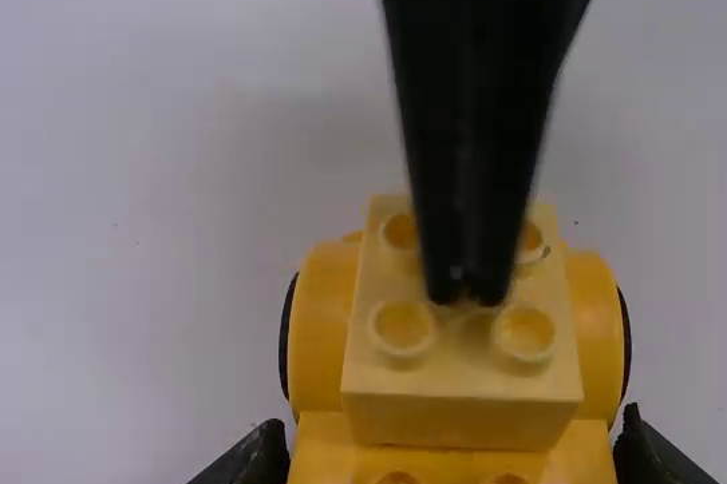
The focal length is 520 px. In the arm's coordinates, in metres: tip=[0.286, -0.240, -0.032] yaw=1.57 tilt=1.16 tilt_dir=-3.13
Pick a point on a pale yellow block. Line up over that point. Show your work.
Pale yellow block: at (462, 405)
Where the gripper would land: (442, 452)
Error right in the image ≈ 0.004 m
Error up in the image ≈ -0.005 m, ignoring height (the point only appears above the landing spot because of the viewpoint)
Image right, in the arm's axes = (cos(yaw), sin(yaw)) = (cos(1.57), sin(1.57)) = (0.001, 1.000)
Image up, in the arm's axes = (-sin(yaw), cos(yaw)) = (-1.000, 0.001)
Move = error right × image right + error up × image up = 0.004 × (0.001, 1.000) + (-0.005) × (-1.000, 0.001) = (0.005, 0.004) m
Target = tip + move = (0.286, -0.240) + (0.005, 0.004) = (0.291, -0.236) m
Distance to move = √(0.005² + 0.004²) = 0.006 m
Lined up before moving (within 0.02 m)? 0.006 < 0.02, so yes
